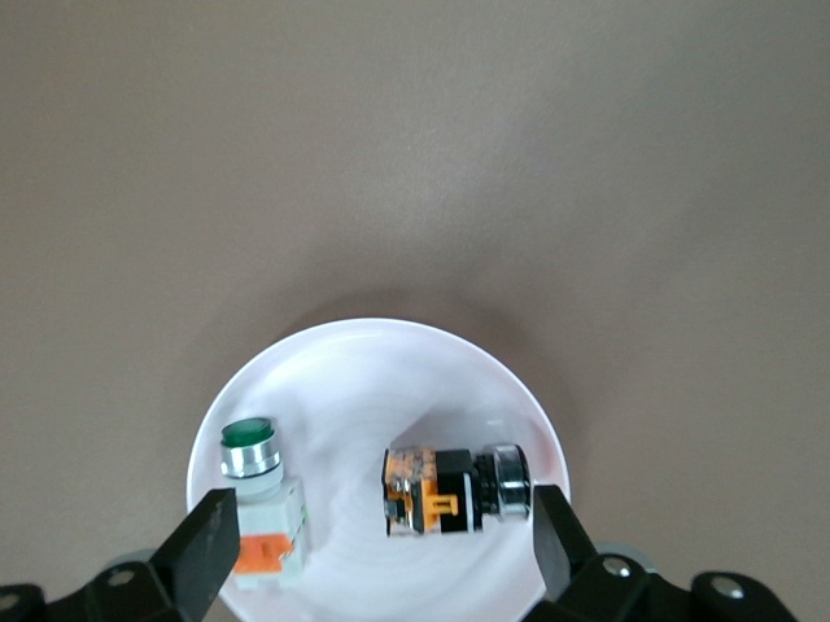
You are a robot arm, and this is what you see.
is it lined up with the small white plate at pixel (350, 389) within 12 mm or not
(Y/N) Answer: N
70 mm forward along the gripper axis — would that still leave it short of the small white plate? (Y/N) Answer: Y
